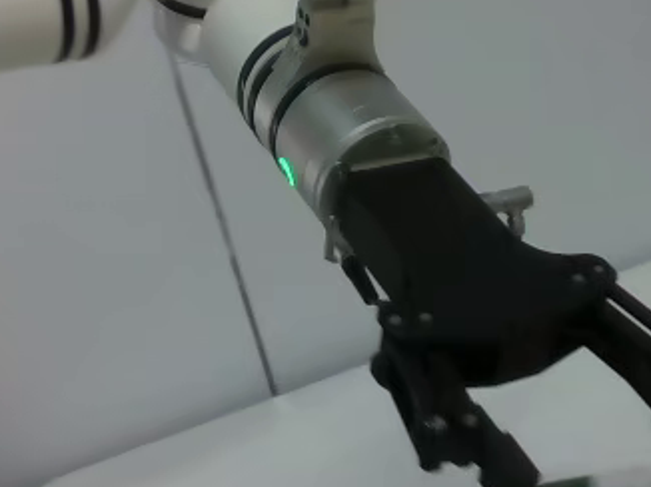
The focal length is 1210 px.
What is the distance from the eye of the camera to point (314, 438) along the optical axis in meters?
0.82

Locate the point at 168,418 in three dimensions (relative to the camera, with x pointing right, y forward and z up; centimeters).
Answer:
(-11.7, 92.7, -13.2)

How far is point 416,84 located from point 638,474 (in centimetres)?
48.6

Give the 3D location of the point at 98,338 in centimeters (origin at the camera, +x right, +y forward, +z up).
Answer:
(-16.5, 90.4, -6.9)

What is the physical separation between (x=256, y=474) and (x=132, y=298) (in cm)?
18.9

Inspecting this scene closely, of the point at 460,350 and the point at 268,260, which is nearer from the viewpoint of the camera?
the point at 460,350

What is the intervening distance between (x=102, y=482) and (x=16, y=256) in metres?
0.17

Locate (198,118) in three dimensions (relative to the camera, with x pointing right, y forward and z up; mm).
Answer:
(-93, 897, 92)

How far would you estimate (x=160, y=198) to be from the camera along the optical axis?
899 mm

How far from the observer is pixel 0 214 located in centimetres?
87.2

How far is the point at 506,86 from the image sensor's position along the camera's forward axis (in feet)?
3.11

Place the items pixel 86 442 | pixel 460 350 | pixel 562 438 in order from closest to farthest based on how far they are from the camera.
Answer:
pixel 460 350, pixel 562 438, pixel 86 442

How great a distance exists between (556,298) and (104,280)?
0.56 meters

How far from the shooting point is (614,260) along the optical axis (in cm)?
99.6

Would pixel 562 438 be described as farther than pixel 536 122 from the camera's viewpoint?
No

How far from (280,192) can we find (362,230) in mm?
497

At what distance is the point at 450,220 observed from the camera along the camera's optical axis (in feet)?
1.38

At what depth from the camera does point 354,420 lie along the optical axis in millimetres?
826

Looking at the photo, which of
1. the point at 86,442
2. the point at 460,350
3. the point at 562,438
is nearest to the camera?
the point at 460,350

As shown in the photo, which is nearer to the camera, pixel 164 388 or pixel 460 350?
pixel 460 350

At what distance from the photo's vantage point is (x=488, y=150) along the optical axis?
954 millimetres

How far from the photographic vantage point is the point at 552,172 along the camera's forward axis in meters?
0.97

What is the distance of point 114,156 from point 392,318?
526mm
